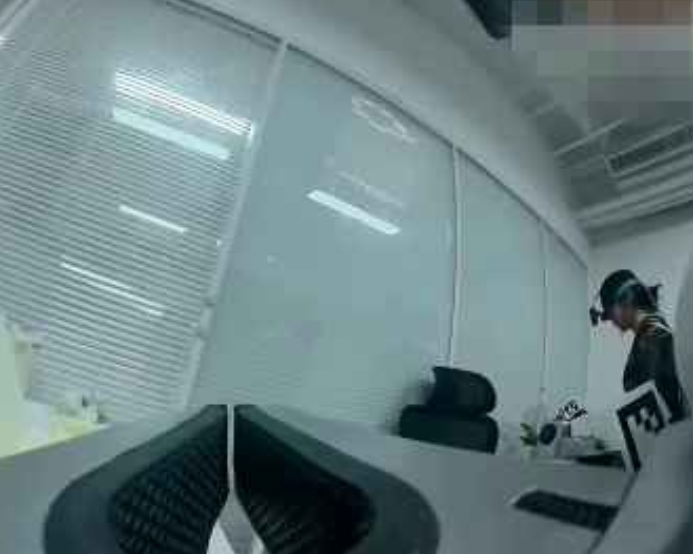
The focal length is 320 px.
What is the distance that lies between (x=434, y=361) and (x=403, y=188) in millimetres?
766

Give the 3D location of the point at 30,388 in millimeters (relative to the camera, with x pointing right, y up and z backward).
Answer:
(-772, -323, -529)

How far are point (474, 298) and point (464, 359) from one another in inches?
12.12

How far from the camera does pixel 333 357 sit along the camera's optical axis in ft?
3.711

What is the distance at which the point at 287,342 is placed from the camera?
1028 millimetres

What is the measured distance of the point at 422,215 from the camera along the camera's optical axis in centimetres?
152.7

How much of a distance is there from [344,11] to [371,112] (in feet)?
2.303

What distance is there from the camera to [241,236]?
973 millimetres

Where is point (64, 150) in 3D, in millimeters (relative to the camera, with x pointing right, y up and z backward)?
(-809, 385, -644)

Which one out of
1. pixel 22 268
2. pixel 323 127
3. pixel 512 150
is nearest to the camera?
pixel 22 268

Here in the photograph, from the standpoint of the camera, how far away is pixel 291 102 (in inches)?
46.86

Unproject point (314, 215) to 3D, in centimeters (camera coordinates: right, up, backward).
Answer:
(-10.9, 22.2, -116.1)

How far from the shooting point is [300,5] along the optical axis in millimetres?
1318

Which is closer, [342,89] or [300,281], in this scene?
[300,281]

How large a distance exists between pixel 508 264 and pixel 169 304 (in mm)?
1873

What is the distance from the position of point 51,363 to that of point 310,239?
0.916 meters

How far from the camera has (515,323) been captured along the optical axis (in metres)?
1.922

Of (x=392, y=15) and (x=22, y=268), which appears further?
(x=392, y=15)

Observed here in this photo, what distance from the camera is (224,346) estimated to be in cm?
89.7

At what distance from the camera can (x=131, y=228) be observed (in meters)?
0.760

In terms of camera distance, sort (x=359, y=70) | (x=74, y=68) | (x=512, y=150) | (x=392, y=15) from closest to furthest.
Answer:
(x=74, y=68), (x=359, y=70), (x=392, y=15), (x=512, y=150)

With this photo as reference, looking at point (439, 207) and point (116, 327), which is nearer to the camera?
point (116, 327)

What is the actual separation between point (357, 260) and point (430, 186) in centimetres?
64.7
